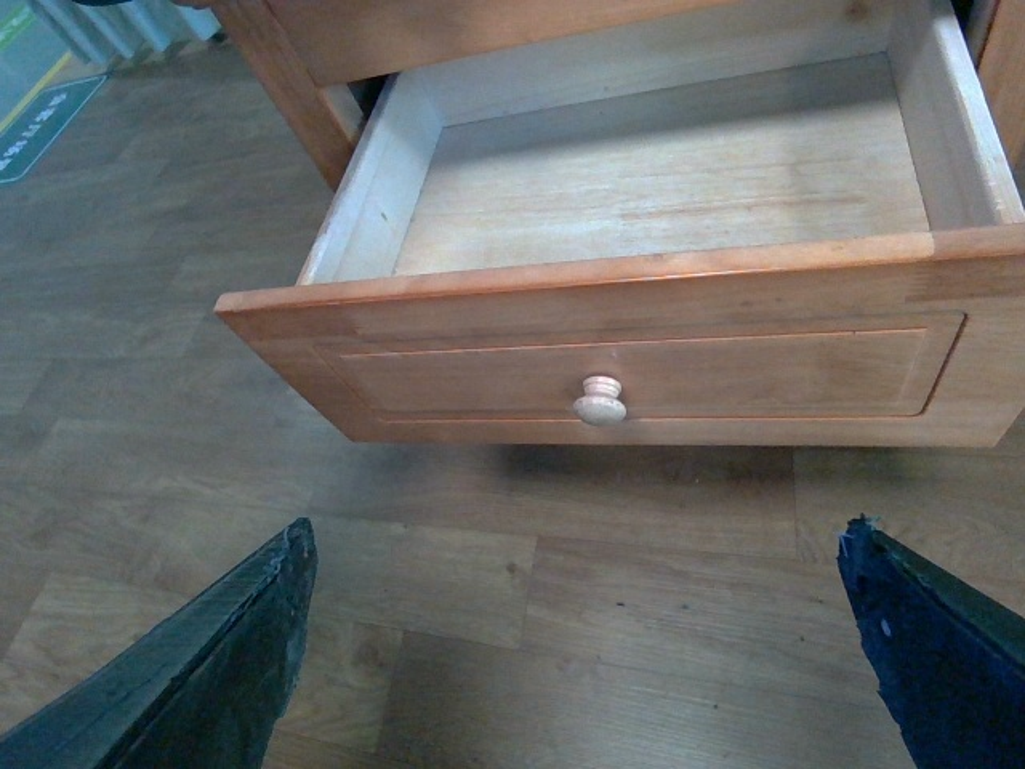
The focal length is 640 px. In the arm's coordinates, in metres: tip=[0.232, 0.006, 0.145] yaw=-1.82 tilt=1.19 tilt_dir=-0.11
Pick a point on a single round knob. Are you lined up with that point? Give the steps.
Single round knob: at (601, 402)
Spot straight below the gripper: below the picture
Gap right in the picture: about -0.016 m
Gap up in the picture: about 0.137 m
Picture right, in the arm's axes = (cos(yaw), sin(yaw)) = (cos(-1.82), sin(-1.82)) = (-0.247, -0.969)
Picture up, in the arm's axes = (-sin(yaw), cos(yaw)) = (0.969, -0.247)
Move = gap right * picture right + gap up * picture up = -0.016 * (-0.247, -0.969) + 0.137 * (0.969, -0.247) = (0.137, -0.018) m
Target = tip + move = (0.232, 0.006) + (0.137, -0.018) = (0.369, -0.012) m
Length of the move = sqrt(0.137^2 + (-0.018)^2) = 0.138 m
Lined up (within 0.02 m)? 0.138 >= 0.02, so no
